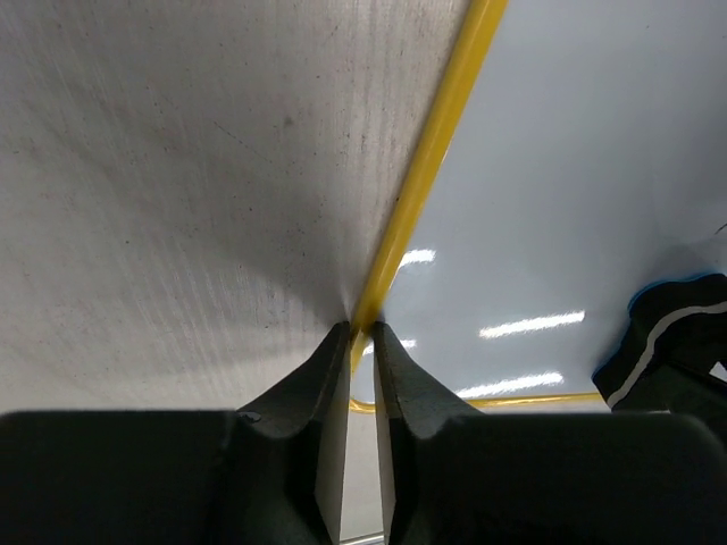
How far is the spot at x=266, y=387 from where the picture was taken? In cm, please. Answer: 16.7
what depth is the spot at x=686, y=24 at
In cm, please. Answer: 10.1
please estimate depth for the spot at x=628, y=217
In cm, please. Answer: 14.1
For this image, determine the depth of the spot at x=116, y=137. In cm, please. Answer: 9.3
